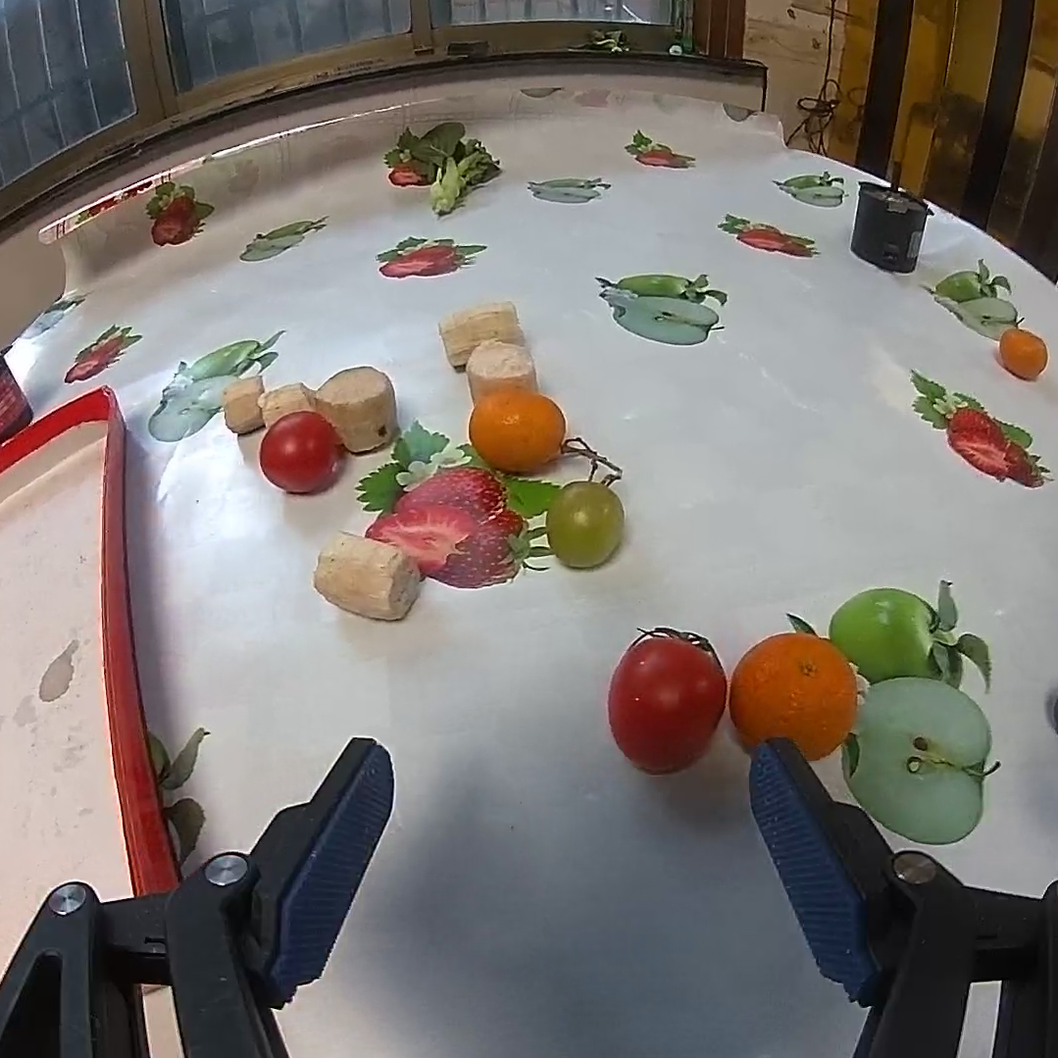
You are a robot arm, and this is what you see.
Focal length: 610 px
If objects in the photo were listed from top to bottom, which of the red tomato @ x=666, y=700 or the green grape-like fruit @ x=586, y=525 would come later?
the red tomato
If you spun the picture half a turn, which of the small orange @ x=1022, y=352 or the red tomato @ x=666, y=700 would sit higher in the frame?
the red tomato
If the red tomato @ x=666, y=700 gets picked up only if it is not farther from the camera than the small orange @ x=1022, y=352, does the red tomato @ x=666, y=700 get picked up?
yes
